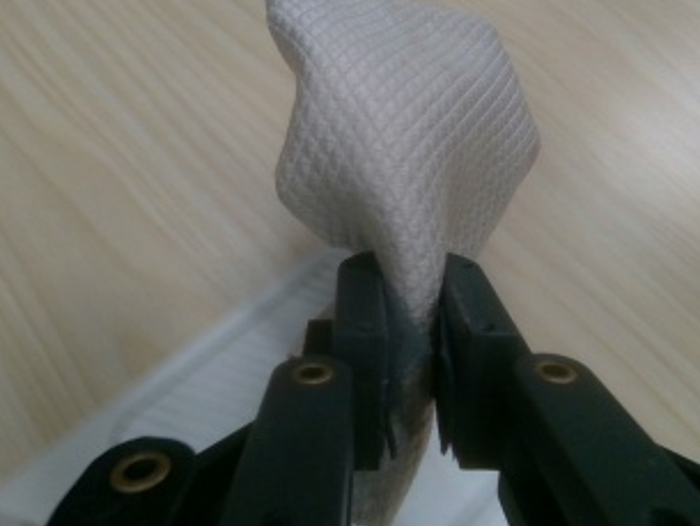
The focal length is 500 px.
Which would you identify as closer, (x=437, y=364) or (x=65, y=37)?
(x=437, y=364)

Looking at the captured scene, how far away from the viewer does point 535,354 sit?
0.071 m

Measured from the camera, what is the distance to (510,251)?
180 mm

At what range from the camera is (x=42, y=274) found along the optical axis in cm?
16.2

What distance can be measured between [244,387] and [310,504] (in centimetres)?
8.8

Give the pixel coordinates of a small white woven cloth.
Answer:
(407, 132)

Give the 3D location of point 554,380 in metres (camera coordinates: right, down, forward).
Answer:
(0.027, 0.016, 0.066)

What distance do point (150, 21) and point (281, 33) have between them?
6.24 inches

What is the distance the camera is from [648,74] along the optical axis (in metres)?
0.226

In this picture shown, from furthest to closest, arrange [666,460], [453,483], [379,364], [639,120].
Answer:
[639,120] → [453,483] → [379,364] → [666,460]

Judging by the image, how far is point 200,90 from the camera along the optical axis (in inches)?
7.87

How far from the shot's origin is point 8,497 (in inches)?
5.32

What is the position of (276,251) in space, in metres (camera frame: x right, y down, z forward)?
(-0.025, -0.004, 0.172)

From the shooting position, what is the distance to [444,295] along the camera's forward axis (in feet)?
0.287

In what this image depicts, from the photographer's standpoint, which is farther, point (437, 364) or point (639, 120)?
point (639, 120)

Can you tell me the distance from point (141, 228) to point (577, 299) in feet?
0.503

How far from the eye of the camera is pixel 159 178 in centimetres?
18.1

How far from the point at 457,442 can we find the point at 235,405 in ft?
0.236
